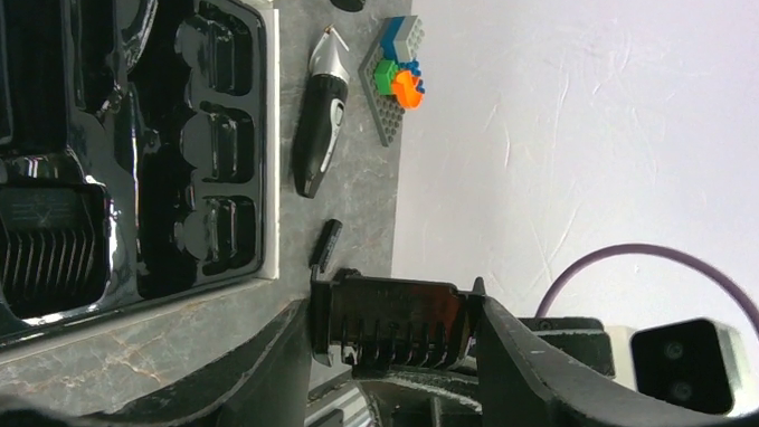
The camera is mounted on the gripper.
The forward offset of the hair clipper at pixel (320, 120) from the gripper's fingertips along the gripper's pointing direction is 328 millimetres.
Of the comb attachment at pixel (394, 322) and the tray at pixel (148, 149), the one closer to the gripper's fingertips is the comb attachment.
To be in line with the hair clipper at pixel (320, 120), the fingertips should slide 78 millimetres to the left.
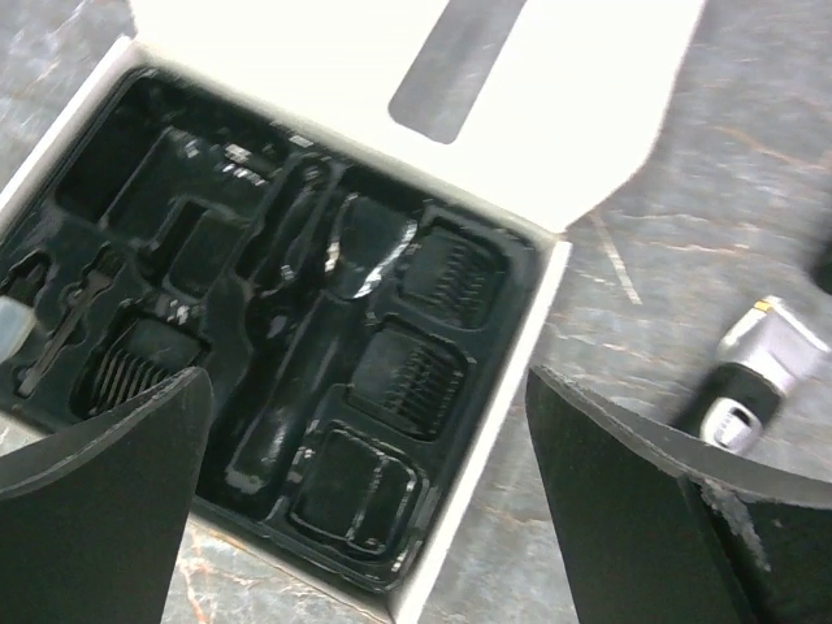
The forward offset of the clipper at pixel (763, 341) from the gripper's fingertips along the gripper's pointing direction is 108 millimetres.
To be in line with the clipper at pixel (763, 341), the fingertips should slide 224 millimetres to the right.
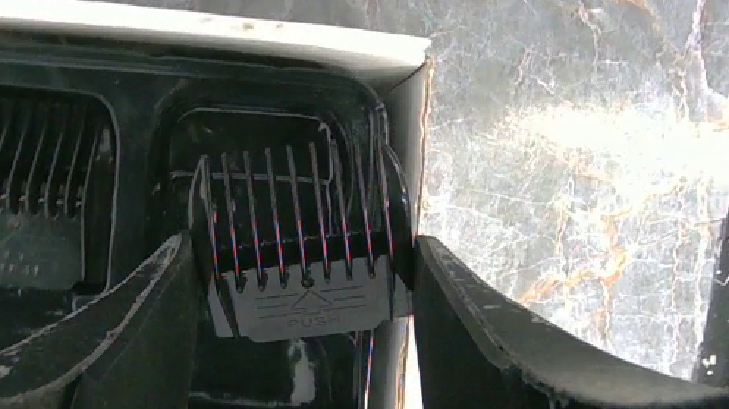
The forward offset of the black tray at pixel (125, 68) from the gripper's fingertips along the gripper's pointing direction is 40 millimetres.
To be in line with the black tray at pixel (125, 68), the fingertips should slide 45 millimetres to the left.
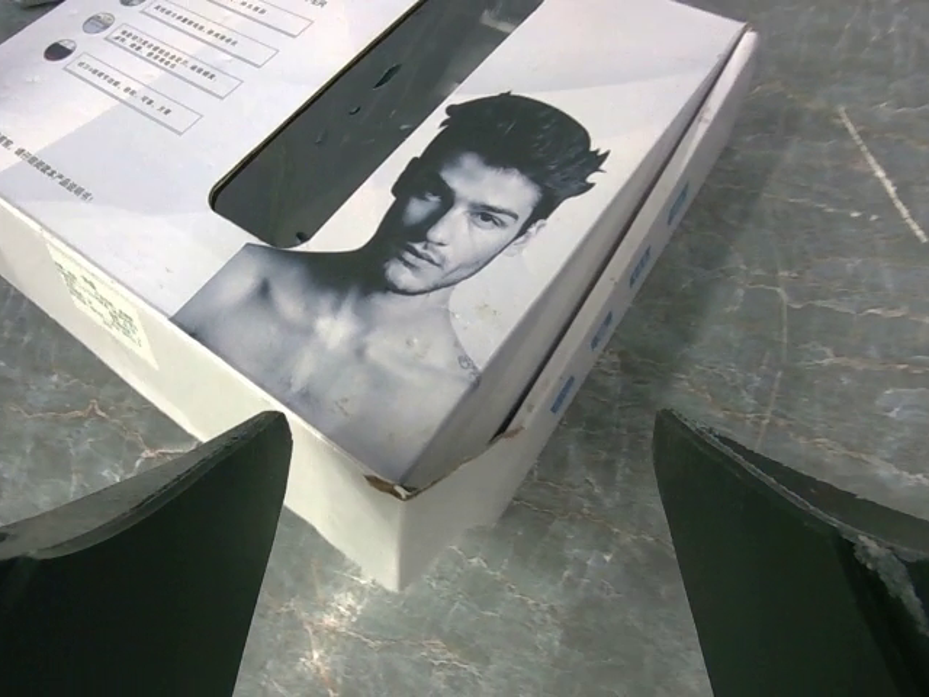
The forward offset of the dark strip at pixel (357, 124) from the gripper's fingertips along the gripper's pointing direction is 117 millimetres.
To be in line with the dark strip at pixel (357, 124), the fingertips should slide 40 millimetres to the left.
